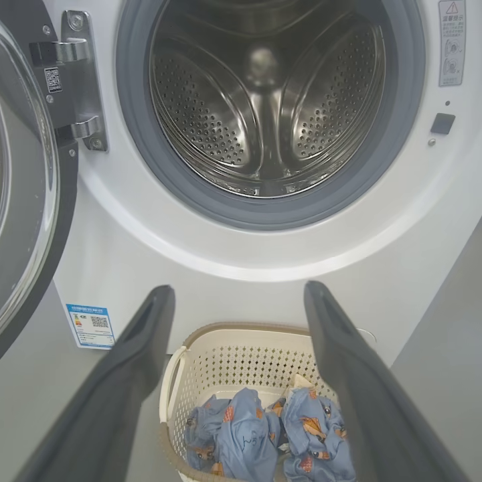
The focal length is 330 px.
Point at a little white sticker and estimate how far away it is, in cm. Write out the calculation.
Position in the image: (89, 318)
Opposite edges: (71, 326), (111, 326)
Apparent size = 111 - 71 = 40 px
True size ~ 6.6 cm
Distance from the camera = focal length * true size / apparent size = 330 * 6.6 / 40 = 54.5 cm
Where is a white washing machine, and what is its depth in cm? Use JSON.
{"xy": [142, 144], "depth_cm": 37.7}
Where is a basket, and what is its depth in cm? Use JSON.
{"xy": [231, 357], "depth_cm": 53.4}
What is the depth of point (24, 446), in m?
0.448
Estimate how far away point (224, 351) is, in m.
0.525
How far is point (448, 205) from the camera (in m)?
0.404
